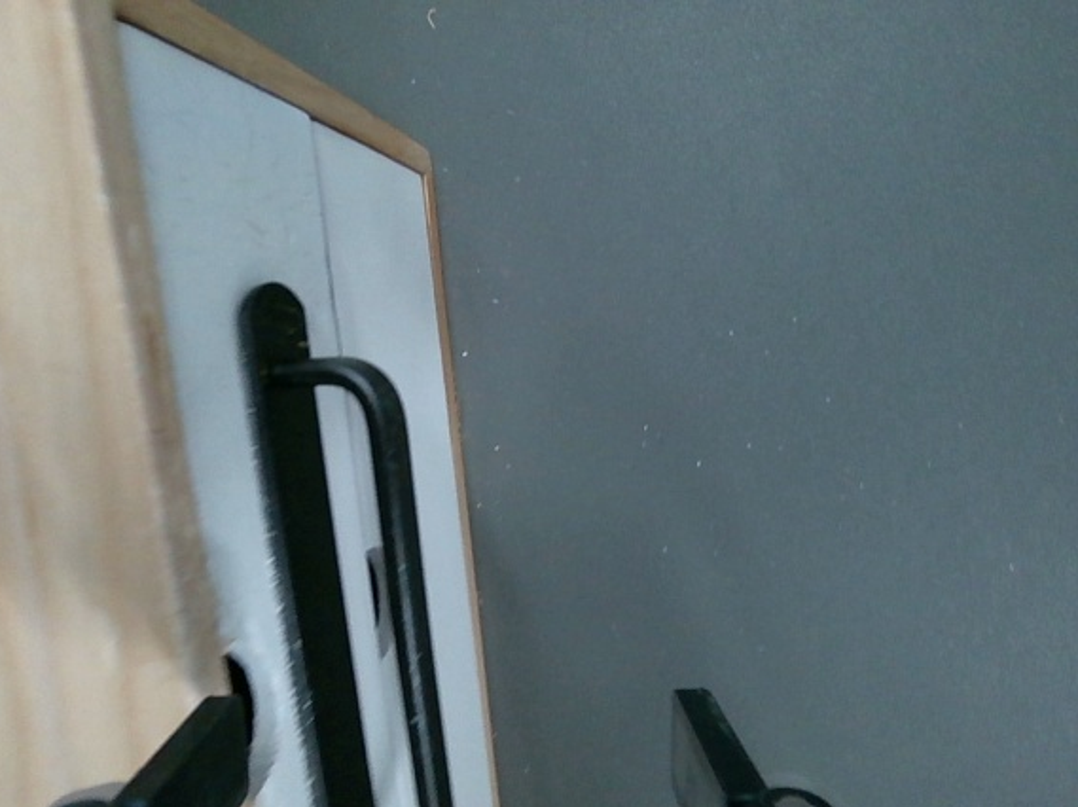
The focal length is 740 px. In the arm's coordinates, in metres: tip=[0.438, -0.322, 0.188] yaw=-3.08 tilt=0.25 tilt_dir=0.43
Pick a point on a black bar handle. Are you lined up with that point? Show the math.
Black bar handle: pixel (353, 374)
Where the gripper would land: (581, 519)
Gap right in the image ≈ -0.038 m
Gap up in the image ≈ 0.080 m
Image right, in the arm's axes = (cos(yaw), sin(yaw)) = (cos(-3.08), sin(-3.08)) = (-0.998, -0.062)
Image up, in the arm's axes = (-sin(yaw), cos(yaw)) = (0.062, -0.998)
Move = gap right · image right + gap up · image up = -0.038 · (-0.998, -0.062) + 0.080 · (0.062, -0.998) = (0.043, -0.077) m
Goal = tip + move = (0.438, -0.322) + (0.043, -0.077) = (0.481, -0.399) m
Distance to move = √(0.043² + (-0.077)²) = 0.088 m
Lined up (within 0.02 m)? 0.088 ≥ 0.02, so no
